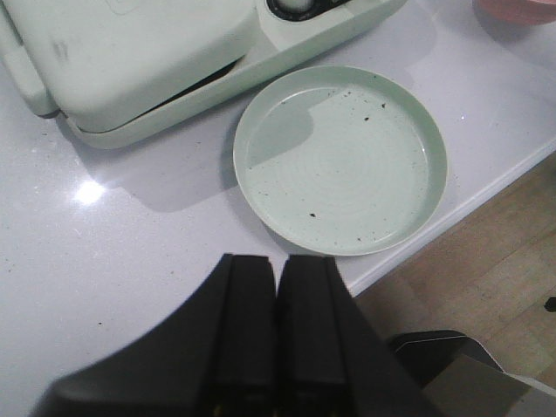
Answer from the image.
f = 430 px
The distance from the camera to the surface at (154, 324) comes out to 33.2 cm.
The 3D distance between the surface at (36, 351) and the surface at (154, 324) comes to 8.5 cm.
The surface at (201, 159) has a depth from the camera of 38.2 cm.
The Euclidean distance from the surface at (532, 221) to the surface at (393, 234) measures 102.2 cm.
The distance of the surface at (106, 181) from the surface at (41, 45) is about 11.7 cm.
